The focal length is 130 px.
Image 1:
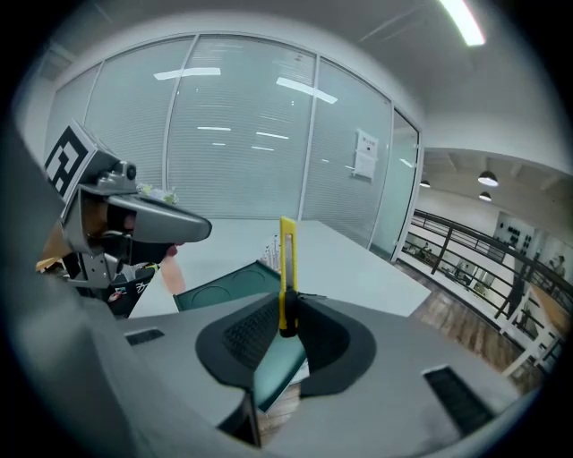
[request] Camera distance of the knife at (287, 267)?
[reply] around 0.112 metres
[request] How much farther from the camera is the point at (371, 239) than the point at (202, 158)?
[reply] around 0.817 metres
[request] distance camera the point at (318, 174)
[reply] around 1.142 metres
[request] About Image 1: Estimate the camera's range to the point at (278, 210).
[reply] around 1.138 metres
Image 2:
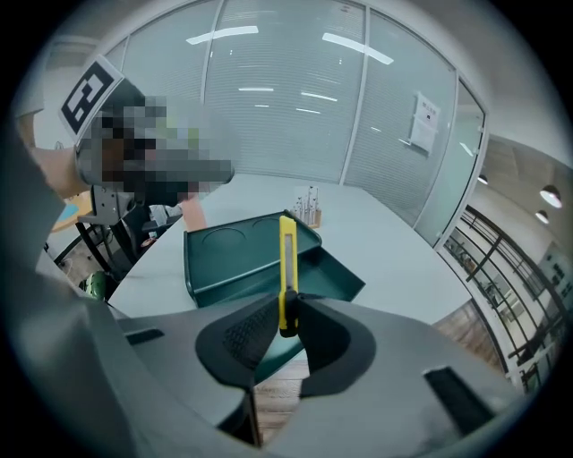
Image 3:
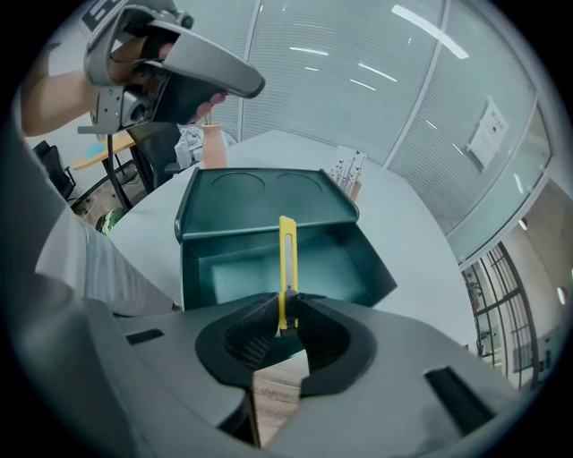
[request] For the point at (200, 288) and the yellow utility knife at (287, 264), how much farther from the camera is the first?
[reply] around 0.035 metres
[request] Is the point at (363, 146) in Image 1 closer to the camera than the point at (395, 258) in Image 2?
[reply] no
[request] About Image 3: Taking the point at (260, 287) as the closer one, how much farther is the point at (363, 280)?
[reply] around 0.035 metres
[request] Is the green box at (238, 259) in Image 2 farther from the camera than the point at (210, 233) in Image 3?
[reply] yes
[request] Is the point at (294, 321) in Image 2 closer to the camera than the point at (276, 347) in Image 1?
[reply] yes
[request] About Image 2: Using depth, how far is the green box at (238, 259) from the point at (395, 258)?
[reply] around 0.455 metres
